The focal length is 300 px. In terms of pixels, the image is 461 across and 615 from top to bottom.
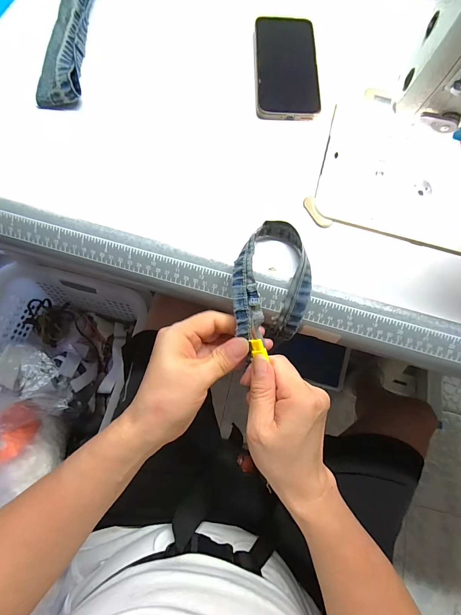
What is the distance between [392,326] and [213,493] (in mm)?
302

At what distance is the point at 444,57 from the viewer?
0.698 feet

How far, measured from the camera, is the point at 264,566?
332 mm

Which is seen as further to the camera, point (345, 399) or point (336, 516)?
point (345, 399)

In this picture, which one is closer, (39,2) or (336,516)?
(336,516)

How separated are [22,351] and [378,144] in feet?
3.039

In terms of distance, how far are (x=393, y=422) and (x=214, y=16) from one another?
730 mm

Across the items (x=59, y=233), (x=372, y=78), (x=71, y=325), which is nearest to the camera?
(x=59, y=233)

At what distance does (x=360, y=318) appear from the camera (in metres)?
0.293

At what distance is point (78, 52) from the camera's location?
35.9 centimetres

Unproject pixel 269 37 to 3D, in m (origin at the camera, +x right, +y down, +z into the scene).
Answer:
(0.051, -0.348, 0.383)

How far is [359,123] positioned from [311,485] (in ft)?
1.300

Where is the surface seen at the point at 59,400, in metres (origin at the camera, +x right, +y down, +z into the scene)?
(-0.455, 0.248, 0.791)

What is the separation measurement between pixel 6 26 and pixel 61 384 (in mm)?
729

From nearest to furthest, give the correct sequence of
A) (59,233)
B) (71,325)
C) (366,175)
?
(59,233), (366,175), (71,325)

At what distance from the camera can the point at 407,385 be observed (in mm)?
1009

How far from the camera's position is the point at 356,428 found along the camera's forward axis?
1.824 ft

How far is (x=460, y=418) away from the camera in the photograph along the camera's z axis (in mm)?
1016

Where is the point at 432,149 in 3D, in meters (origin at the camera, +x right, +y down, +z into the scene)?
(0.238, -0.185, 0.350)

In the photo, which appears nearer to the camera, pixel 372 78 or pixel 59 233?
pixel 59 233

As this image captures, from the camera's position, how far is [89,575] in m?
0.346

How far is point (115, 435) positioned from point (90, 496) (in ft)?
0.188

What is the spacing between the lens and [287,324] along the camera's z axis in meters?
0.302
